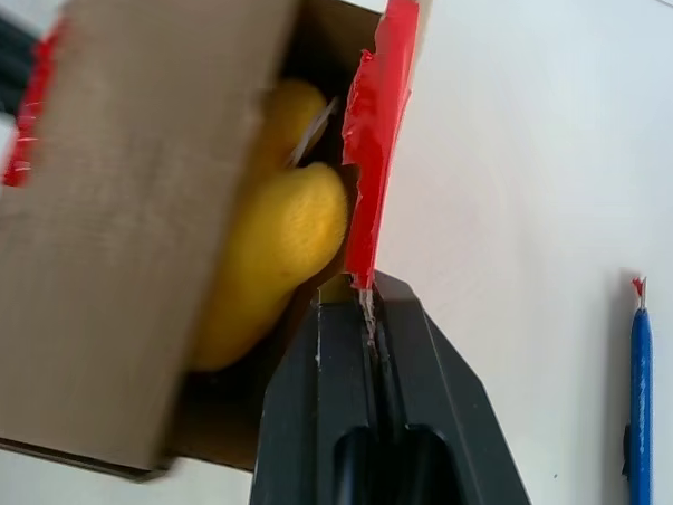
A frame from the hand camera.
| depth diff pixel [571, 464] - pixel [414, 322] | 13 cm |
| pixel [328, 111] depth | 17 cm |
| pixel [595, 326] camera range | 22 cm |
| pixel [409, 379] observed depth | 6 cm |
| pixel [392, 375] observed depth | 6 cm |
